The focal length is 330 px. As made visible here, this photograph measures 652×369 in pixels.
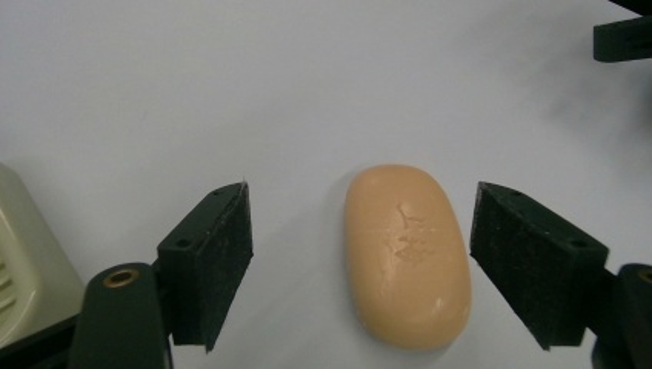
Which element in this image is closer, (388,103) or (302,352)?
(302,352)

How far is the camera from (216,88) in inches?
8.98

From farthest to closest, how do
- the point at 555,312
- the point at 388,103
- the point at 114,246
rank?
the point at 388,103, the point at 114,246, the point at 555,312

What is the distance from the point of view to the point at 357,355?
0.150m

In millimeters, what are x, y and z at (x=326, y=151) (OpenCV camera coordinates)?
(0, -21, 208)

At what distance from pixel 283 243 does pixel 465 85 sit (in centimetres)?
18.1

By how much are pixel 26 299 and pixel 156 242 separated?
0.179 ft

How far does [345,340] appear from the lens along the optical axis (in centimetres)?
15.3

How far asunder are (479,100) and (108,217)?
0.816ft

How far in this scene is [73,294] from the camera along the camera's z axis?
14.1 cm

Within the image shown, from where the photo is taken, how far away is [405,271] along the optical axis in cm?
14.7

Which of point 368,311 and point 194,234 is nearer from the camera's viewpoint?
point 194,234

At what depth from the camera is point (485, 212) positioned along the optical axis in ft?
0.304

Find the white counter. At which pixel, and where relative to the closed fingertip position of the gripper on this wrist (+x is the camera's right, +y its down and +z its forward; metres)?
(323,85), offset (-0.011, -0.078, 0.124)

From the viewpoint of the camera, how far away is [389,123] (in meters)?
0.224

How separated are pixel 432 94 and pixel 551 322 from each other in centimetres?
19.8

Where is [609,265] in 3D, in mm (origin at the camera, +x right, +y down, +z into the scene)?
(156, 44, 183)

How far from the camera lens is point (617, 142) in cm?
23.1
